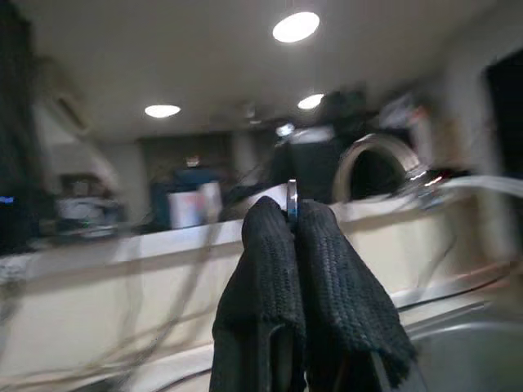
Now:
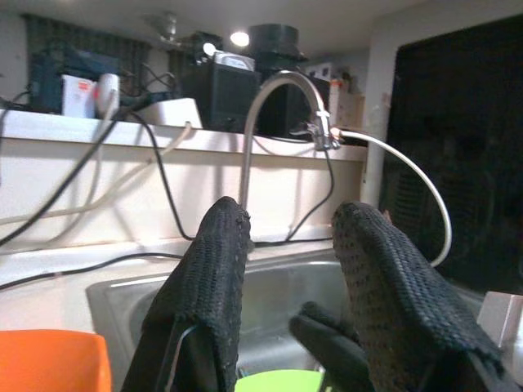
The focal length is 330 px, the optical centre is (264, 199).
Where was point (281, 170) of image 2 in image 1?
[387, 228]
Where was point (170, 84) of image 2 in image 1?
[258, 176]
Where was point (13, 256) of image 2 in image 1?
[160, 361]
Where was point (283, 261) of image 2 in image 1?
[416, 330]
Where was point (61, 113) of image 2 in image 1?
[176, 226]
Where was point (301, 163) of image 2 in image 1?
[405, 216]
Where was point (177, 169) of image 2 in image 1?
hidden
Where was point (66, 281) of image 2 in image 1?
[203, 383]
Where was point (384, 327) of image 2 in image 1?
on the gripper
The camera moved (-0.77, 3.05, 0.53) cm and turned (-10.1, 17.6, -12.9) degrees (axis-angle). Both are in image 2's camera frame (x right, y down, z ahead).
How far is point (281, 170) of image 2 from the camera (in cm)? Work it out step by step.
Match in image 1: (387, 228)
Lens distortion: small
Corrected for the turn = (387, 228) rotated by (10.1, -17.6, 12.9) degrees = (278, 184)
Shift in y = 184 - 170 = 14 px
Pixels from centre = 184 - 199 = -15 px
Depth = (focal length * move down - pixels from centre * move ahead) / shift = (330 * 3.05 - (-15) * 0.53) / 14 = (1006.5 - (-7.95)) / 14 = 1014.45 / 14 = 72.5 cm
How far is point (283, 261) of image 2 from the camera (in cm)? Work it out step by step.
Match in image 1: (416, 330)
Lens distortion: small
Corrected for the turn = (416, 330) rotated by (10.1, -17.6, 12.9) degrees = (279, 276)
Shift in y = 276 - 261 = 15 px
Pixels from centre = 276 - 199 = 77 px
Depth = (focal length * move down - pixels from centre * move ahead) / shift = (330 * 3.05 - 77 * 0.53) / 15 = (1006.5 - 40.81) / 15 = 965.69 / 15 = 64.4 cm
